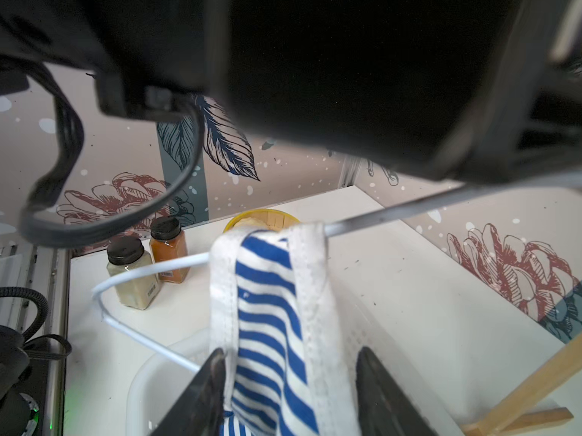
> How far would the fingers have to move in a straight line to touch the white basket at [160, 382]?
About 21.3 cm from the white basket at [160, 382].
